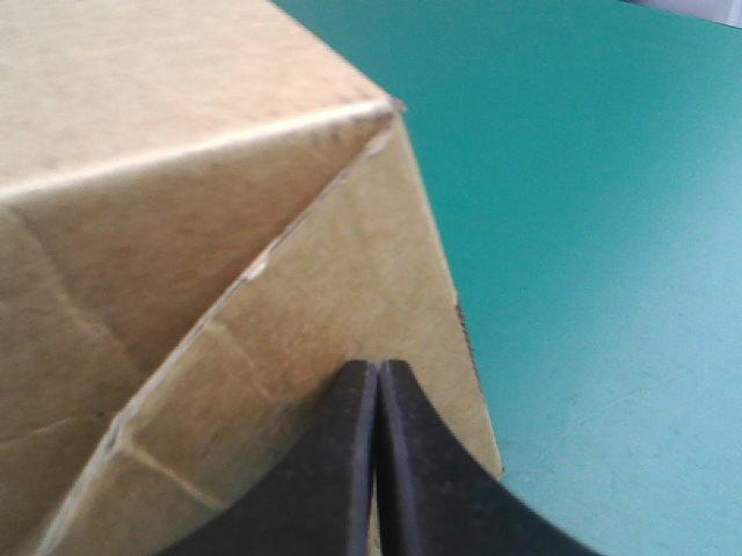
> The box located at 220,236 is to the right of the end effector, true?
No
